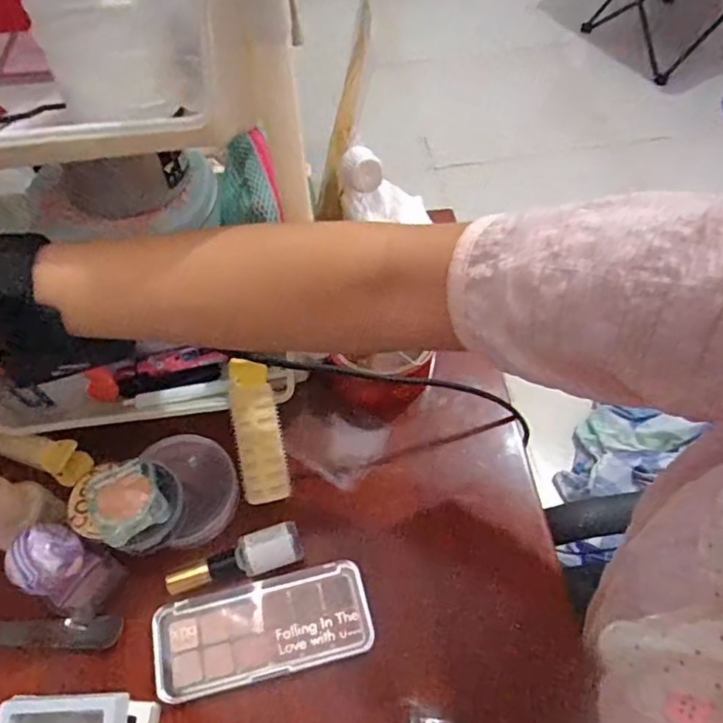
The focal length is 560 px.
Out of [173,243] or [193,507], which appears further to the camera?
[193,507]

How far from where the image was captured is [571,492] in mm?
548

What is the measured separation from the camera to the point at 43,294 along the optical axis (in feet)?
0.839

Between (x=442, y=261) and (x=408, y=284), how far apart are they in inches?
0.77

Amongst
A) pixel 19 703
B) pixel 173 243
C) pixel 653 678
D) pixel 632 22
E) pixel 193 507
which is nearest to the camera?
pixel 653 678

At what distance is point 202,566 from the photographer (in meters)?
0.376

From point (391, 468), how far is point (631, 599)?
0.193 metres

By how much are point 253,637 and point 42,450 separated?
0.215 meters

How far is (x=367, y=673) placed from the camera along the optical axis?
350mm

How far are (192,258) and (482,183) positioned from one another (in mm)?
1803

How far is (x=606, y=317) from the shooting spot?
234 mm

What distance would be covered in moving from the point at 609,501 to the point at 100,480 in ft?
1.467

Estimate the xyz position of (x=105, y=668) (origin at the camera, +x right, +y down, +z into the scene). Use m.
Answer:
(-0.169, 0.203, 0.356)

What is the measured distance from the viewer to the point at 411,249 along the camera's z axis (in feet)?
0.899

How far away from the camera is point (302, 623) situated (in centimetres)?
36.0

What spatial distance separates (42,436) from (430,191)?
1707 mm

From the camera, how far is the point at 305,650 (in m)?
0.353

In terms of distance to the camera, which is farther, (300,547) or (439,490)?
(439,490)

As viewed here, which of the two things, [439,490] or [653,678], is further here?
[439,490]

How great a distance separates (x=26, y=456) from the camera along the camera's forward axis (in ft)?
1.378

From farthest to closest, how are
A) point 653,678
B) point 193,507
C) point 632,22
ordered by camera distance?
point 632,22
point 193,507
point 653,678

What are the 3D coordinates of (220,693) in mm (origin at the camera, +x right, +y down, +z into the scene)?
(-89, 210, 343)

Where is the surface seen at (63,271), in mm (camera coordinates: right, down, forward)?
(-137, -41, 256)
